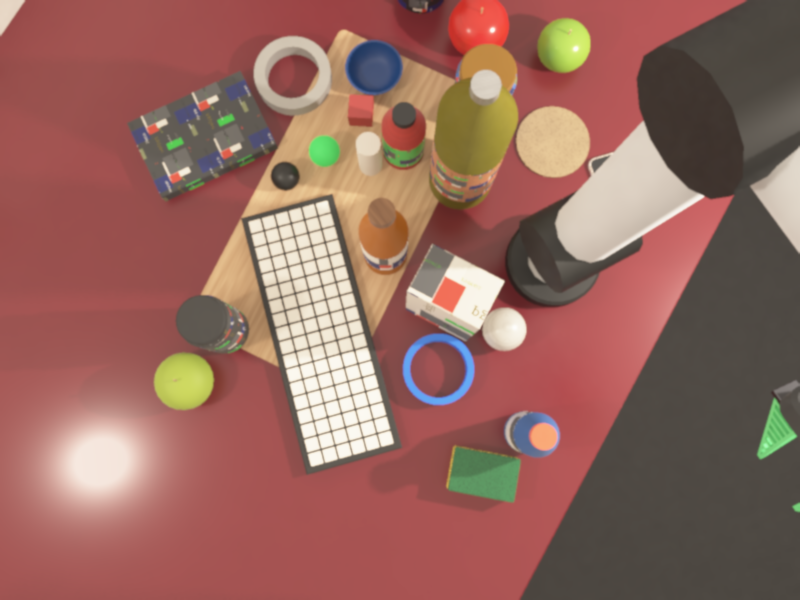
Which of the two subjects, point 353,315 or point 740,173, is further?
point 353,315

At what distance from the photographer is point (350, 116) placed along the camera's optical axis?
1.009m

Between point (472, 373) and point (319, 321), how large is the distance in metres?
0.215

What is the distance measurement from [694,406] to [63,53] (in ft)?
5.144

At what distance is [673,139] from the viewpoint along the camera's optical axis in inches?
17.56

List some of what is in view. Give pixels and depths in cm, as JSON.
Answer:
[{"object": "ball", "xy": [504, 329], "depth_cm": 94.7}, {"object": "coaster", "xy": [552, 142], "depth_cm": 103.5}]

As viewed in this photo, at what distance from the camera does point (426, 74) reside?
3.453ft

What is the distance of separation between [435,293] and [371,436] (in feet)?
0.788

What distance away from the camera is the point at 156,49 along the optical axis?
1.057 meters

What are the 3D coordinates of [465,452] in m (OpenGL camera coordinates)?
(0.084, -0.197, -0.950)

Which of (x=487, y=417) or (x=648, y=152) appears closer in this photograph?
(x=648, y=152)

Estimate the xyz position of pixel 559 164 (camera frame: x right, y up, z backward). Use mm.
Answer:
(223, 190, -1031)

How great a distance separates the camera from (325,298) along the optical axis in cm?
99.4

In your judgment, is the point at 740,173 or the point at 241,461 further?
the point at 241,461

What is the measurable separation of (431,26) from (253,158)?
1.050ft

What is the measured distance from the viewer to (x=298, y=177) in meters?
1.006

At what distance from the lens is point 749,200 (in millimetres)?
1903

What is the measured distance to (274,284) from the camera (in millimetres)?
997
